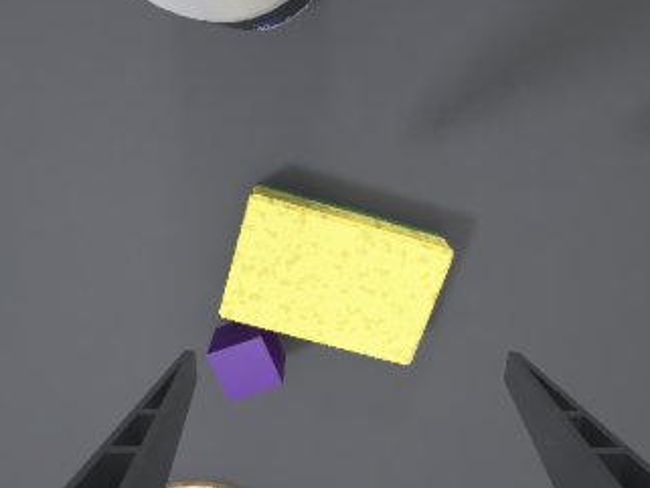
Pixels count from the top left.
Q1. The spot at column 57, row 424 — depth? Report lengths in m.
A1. around 0.293 m

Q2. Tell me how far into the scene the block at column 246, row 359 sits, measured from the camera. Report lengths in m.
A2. around 0.254 m

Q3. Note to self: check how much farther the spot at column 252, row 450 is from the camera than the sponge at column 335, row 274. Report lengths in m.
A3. around 0.057 m

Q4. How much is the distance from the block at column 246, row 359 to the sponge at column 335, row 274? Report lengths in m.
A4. around 0.056 m

